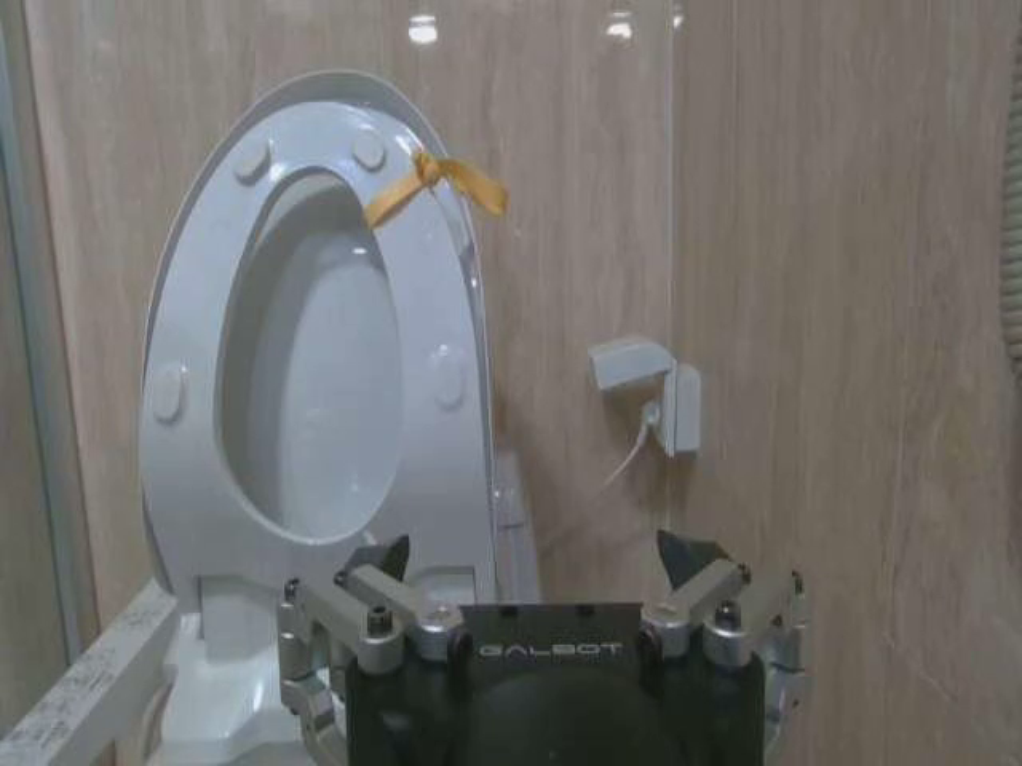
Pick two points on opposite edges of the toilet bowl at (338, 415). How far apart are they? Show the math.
Actual size ≈ 36.6 cm
Edges: (139, 427), (490, 407)
Size in pixels = √((490 − 139)² + (427 − 407)²) = 352 px
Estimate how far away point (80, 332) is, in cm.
90.7
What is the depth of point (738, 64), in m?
0.613
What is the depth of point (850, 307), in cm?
41.9
